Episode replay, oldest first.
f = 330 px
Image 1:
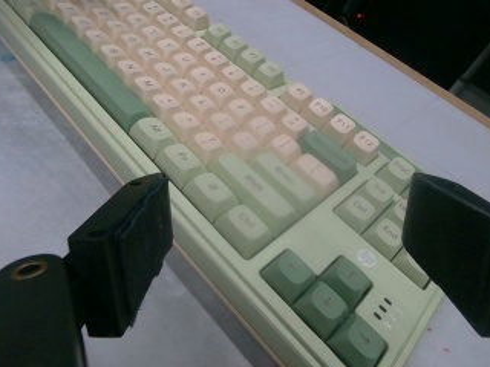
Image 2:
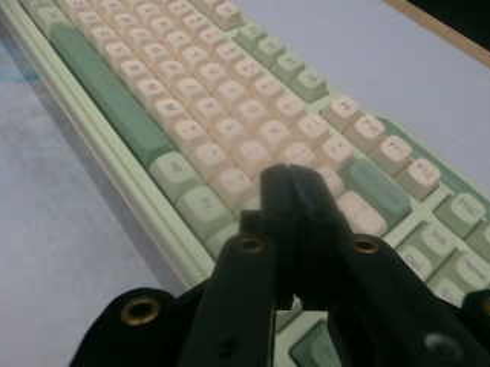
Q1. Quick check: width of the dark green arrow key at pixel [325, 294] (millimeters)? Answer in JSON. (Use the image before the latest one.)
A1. {"answer_mm": 17}

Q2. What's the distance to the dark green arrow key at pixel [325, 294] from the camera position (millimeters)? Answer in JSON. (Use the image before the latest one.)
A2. {"answer_mm": 136}

